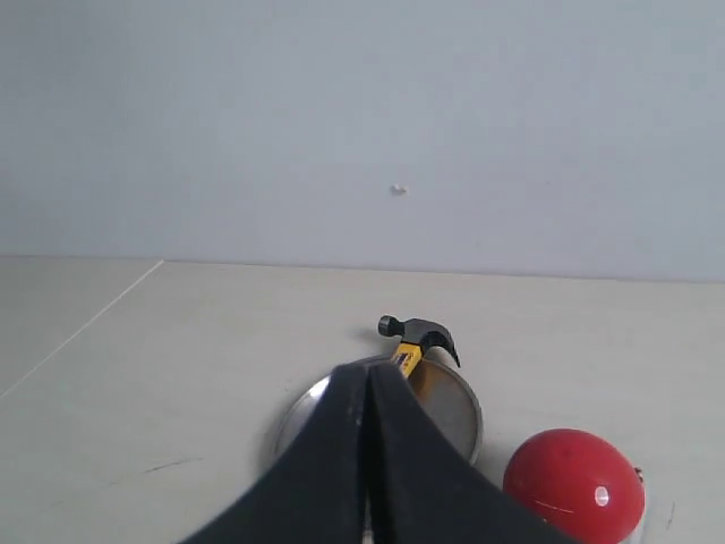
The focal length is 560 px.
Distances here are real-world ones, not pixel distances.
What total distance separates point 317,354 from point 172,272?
414mm

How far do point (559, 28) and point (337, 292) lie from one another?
42.9cm

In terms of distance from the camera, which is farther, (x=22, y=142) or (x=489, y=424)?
(x=22, y=142)

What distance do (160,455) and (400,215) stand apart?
390 mm

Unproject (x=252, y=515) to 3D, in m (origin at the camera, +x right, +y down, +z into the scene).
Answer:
(-0.013, 0.031, 0.066)

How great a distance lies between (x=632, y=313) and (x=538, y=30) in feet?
0.981

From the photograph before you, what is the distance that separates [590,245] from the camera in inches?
24.45

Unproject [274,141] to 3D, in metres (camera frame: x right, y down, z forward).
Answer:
(-0.113, -0.143, 0.734)

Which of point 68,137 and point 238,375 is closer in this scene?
point 238,375

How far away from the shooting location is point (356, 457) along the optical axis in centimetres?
8.3

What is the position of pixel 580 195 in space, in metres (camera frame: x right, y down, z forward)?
(0.231, -0.057, 0.590)

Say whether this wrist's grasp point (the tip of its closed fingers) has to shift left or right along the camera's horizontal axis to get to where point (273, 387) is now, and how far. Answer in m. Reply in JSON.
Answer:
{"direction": "left", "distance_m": 0.101}

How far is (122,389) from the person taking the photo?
0.720 m

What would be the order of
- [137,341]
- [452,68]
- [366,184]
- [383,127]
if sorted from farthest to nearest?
1. [137,341]
2. [366,184]
3. [383,127]
4. [452,68]

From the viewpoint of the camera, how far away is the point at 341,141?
0.686 m

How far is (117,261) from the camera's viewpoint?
3.527 ft

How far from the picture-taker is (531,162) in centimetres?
59.2

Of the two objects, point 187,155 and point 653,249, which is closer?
point 653,249

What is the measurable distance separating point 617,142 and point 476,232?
19.4 cm

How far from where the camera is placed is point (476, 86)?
569mm

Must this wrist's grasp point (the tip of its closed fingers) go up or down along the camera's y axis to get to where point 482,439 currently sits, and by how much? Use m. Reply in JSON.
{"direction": "down", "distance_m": 0.129}

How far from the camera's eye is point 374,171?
2.272ft

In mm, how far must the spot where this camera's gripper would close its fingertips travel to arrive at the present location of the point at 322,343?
572

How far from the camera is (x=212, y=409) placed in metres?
0.639

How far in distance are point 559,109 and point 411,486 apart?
0.535m

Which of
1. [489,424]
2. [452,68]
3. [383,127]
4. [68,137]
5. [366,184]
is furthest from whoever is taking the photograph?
[68,137]

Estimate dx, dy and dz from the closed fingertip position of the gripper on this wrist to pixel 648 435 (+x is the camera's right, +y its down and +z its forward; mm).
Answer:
(231, 116, 335)
